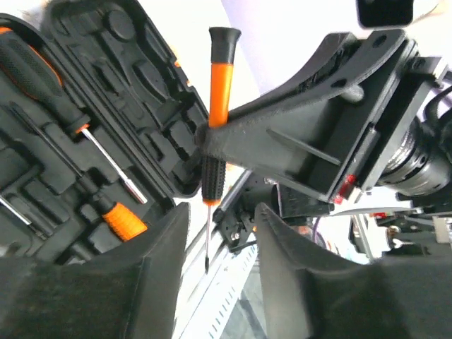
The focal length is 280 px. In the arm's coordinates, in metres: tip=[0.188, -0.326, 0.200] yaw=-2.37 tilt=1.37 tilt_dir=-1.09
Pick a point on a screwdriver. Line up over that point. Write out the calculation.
Screwdriver: pixel (22, 63)
Spot straight below the gripper: (65, 232)
Error right in the picture ≈ -0.070 m
Error up in the picture ≈ 0.129 m
Picture right, in the arm's axes = (cos(yaw), sin(yaw)) = (cos(-2.37), sin(-2.37)) = (-0.717, -0.697)
Picture up, in the arm's axes = (-sin(yaw), cos(yaw)) = (0.697, -0.717)
Move = error right × picture right + error up × picture up = -0.070 × (-0.717, -0.697) + 0.129 × (0.697, -0.717) = (0.140, -0.044) m
Goal = tip + move = (0.188, -0.326) + (0.140, -0.044) = (0.328, -0.370) m
Distance to move = √(0.140² + (-0.044)²) = 0.147 m
Lined up to begin with (within 0.02 m)? 0.147 ≥ 0.02, so no
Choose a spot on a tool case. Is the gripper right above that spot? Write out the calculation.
Tool case: pixel (123, 77)
Spot straight below the gripper: (65, 232)
Error right in the picture ≈ 0.029 m
Error up in the picture ≈ 0.188 m
Picture right, in the arm's axes = (cos(yaw), sin(yaw)) = (cos(-2.37), sin(-2.37)) = (-0.717, -0.697)
Picture up, in the arm's axes = (-sin(yaw), cos(yaw)) = (0.697, -0.717)
Move = error right × picture right + error up × picture up = 0.029 × (-0.717, -0.697) + 0.188 × (0.697, -0.717) = (0.110, -0.155) m
Goal = tip + move = (0.188, -0.326) + (0.110, -0.155) = (0.298, -0.481) m
Distance to move = √(0.110² + (-0.155)²) = 0.190 m
Lined up (within 0.02 m)? 0.190 ≥ 0.02, so no
